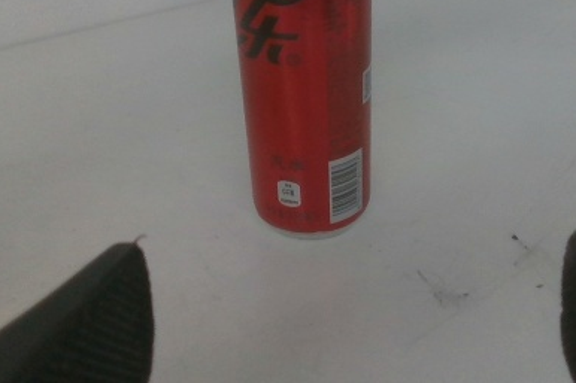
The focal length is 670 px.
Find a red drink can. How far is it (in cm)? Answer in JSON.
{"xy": [299, 58], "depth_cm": 26.3}
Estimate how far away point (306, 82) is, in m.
0.269
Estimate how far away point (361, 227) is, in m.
0.331
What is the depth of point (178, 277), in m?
0.303
